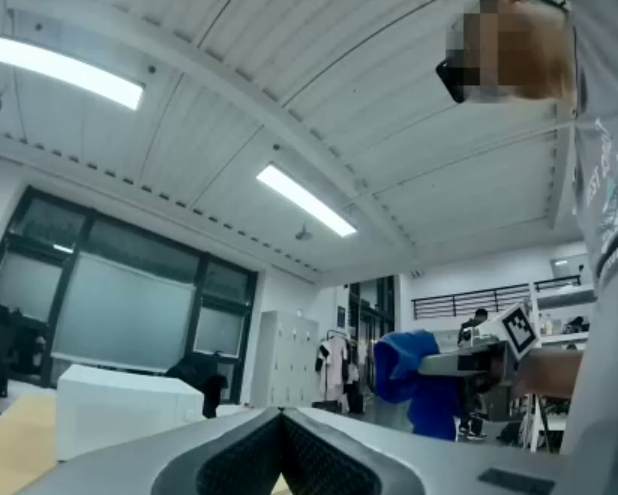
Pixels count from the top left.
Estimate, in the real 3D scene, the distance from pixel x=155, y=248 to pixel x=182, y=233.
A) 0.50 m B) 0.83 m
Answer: A
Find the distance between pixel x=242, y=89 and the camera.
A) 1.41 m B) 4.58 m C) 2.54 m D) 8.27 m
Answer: A
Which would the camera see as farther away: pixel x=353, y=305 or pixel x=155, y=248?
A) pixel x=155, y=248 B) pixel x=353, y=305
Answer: B
